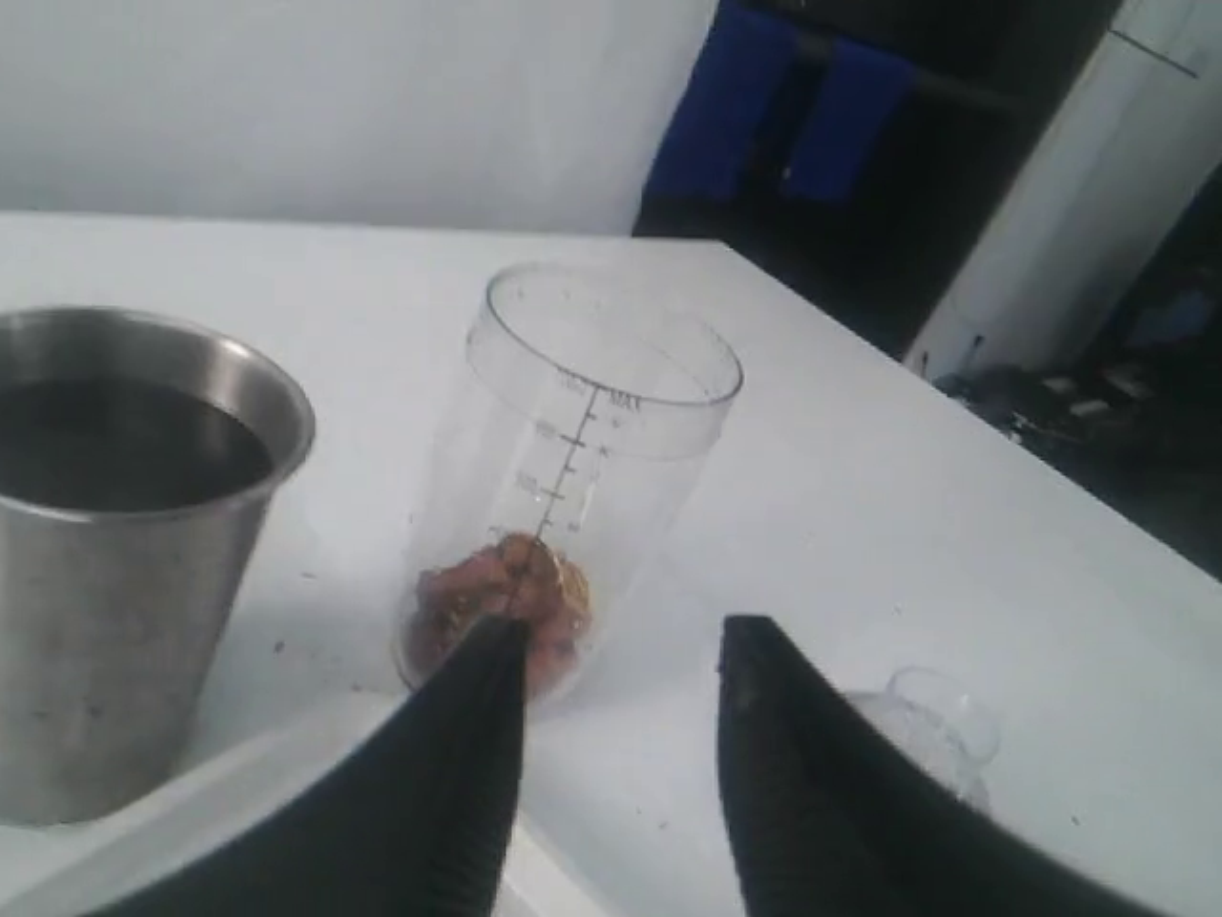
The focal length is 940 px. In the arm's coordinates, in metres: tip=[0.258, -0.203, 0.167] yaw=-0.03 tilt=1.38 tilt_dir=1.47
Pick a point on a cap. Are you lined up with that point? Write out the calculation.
Cap: at (921, 717)
Going straight down, the gripper lands: below the image
Error right in the image ≈ 0.156 m
Error up in the image ≈ 0.134 m
Image right, in the arm's axes = (cos(yaw), sin(yaw)) = (cos(-0.03), sin(-0.03)) = (1.000, -0.030)
Image up, in the arm's axes = (-sin(yaw), cos(yaw)) = (0.030, 1.000)
Move = error right × image right + error up × image up = 0.156 × (1.000, -0.030) + 0.134 × (0.030, 1.000) = (0.160, 0.129) m
Target = tip + move = (0.258, -0.203) + (0.160, 0.129) = (0.418, -0.074) m
Distance to move = √(0.160² + 0.129²) = 0.206 m
Lined up (within 0.02 m)? 0.206 ≥ 0.02, so no
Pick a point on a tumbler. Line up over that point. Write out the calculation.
Tumbler: at (125, 545)
Going straight down, the gripper lands: below the image
Error right in the image ≈ -0.084 m
Error up in the image ≈ 0.074 m
Image right, in the arm's axes = (cos(yaw), sin(yaw)) = (cos(-0.03), sin(-0.03)) = (1.000, -0.030)
Image up, in the arm's axes = (-sin(yaw), cos(yaw)) = (0.030, 1.000)
Move = error right × image right + error up × image up = -0.084 × (1.000, -0.030) + 0.074 × (0.030, 1.000) = (-0.082, 0.077) m
Target = tip + move = (0.258, -0.203) + (-0.082, 0.077) = (0.176, -0.126) m
Distance to move = √((-0.082)² + 0.077²) = 0.112 m
Lined up before moving (within 0.02 m)? 0.112 ≥ 0.02, so no
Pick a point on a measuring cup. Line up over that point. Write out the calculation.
Measuring cup: at (583, 461)
Going straight down, the gripper lands: below the image
Error right in the image ≈ 0.016 m
Error up in the image ≈ 0.145 m
Image right, in the arm's axes = (cos(yaw), sin(yaw)) = (cos(-0.03), sin(-0.03)) = (1.000, -0.030)
Image up, in the arm's axes = (-sin(yaw), cos(yaw)) = (0.030, 1.000)
Move = error right × image right + error up × image up = 0.016 × (1.000, -0.030) + 0.145 × (0.030, 1.000) = (0.020, 0.145) m
Target = tip + move = (0.258, -0.203) + (0.020, 0.145) = (0.278, -0.058) m
Distance to move = √(0.020² + 0.145²) = 0.146 m
Lined up before moving (within 0.02 m)? 0.146 ≥ 0.02, so no
